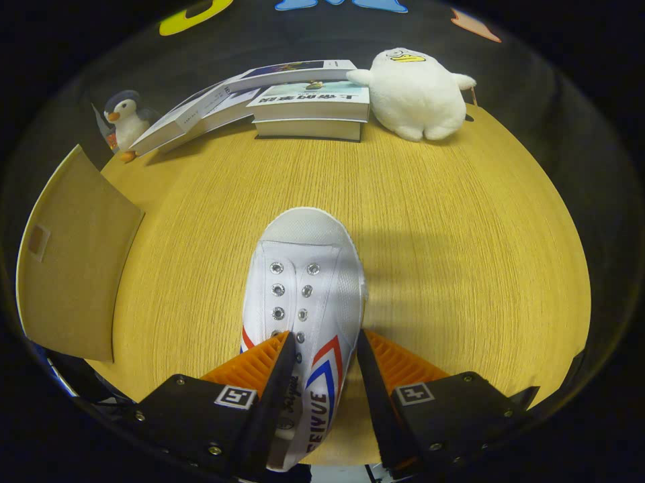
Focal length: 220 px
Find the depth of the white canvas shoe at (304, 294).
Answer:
13.8 cm.
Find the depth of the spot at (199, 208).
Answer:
25.1 cm.
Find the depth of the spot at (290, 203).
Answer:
23.5 cm.
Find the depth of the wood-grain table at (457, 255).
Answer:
18.2 cm.
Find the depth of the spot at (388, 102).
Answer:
23.9 cm.
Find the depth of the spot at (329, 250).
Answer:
15.1 cm.
